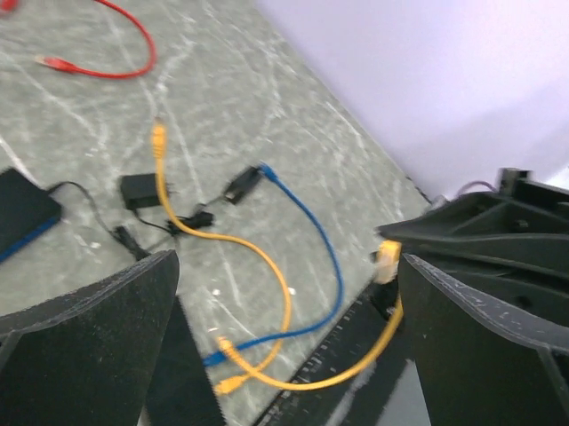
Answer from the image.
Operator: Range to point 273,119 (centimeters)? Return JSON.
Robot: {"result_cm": 68.9}
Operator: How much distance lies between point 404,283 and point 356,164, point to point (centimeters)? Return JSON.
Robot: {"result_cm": 62.8}
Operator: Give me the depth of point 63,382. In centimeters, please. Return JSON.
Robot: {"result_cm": 8.1}
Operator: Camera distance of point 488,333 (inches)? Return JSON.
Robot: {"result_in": 3.0}
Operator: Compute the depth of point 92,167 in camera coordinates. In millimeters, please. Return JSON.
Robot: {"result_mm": 469}
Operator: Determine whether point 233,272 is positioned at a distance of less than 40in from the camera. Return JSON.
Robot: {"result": true}
